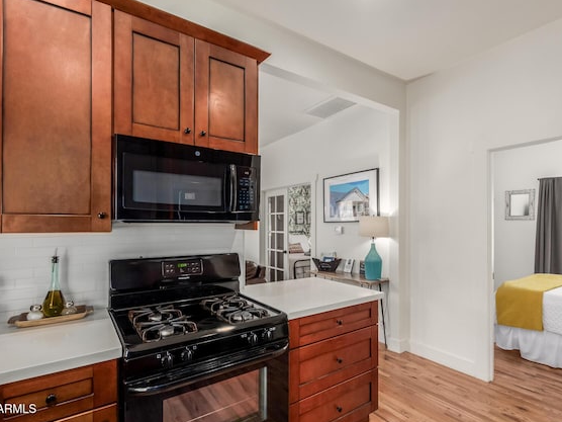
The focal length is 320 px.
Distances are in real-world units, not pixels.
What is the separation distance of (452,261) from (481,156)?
1.01 m

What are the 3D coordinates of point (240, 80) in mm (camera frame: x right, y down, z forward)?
(-255, -817, 2007)

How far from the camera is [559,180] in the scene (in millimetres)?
4618

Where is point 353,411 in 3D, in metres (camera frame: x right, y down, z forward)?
(0.48, 1.31, 2.07)

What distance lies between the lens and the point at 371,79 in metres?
3.17

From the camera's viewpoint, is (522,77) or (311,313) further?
(522,77)

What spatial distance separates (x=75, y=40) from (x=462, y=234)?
3.20 m

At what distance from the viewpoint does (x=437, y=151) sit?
3197 mm

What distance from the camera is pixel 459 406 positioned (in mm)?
2386

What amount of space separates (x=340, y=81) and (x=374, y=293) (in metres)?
1.90

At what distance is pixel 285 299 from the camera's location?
2.05 metres

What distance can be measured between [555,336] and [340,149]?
3.07 meters

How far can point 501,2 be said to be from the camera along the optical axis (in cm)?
214

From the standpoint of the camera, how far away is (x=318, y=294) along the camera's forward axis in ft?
7.09

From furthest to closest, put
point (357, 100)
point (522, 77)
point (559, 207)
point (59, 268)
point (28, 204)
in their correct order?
point (559, 207)
point (357, 100)
point (522, 77)
point (59, 268)
point (28, 204)

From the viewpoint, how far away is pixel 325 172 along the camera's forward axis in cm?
462

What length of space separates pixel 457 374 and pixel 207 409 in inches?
97.3

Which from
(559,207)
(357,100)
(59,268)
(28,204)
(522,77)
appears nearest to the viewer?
(28,204)

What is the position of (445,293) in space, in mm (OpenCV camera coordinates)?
(1614, 814, 3087)

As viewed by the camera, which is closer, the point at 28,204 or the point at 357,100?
the point at 28,204

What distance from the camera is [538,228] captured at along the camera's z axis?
15.5 feet

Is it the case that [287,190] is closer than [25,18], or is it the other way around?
[25,18]

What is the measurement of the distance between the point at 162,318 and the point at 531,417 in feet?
8.65
